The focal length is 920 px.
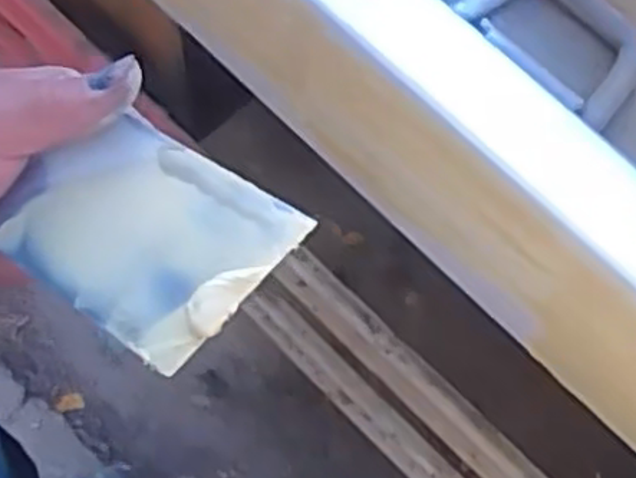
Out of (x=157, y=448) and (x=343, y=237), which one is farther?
(x=343, y=237)

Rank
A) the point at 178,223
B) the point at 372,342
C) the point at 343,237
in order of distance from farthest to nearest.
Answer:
the point at 343,237 → the point at 372,342 → the point at 178,223

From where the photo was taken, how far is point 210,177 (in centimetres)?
34.2

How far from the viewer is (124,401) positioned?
63.97 inches

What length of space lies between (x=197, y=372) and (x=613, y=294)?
1.333m

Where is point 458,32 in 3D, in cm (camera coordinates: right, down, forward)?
(5.6, -8.2, 37.1)

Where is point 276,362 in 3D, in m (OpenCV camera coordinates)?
(-0.075, 0.223, 1.651)

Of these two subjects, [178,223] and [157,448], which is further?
[157,448]

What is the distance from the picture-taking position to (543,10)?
0.438 m

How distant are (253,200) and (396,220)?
0.133 m

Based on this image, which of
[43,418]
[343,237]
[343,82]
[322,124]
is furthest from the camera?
[343,237]

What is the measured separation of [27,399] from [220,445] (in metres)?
0.341

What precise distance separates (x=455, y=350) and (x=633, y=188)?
1.331 m

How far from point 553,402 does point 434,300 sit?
27.2 cm

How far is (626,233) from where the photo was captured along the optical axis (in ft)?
1.130

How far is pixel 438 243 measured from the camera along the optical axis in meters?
0.441

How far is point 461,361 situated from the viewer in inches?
65.16

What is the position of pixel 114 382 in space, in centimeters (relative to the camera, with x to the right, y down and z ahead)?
(-36.7, 25.8, 163.8)

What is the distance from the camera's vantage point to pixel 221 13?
0.445 metres

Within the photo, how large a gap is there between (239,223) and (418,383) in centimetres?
70.7

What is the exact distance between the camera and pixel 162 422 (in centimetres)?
161.8

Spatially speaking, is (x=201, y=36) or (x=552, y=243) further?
(x=201, y=36)

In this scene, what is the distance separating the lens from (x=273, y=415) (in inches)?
64.16
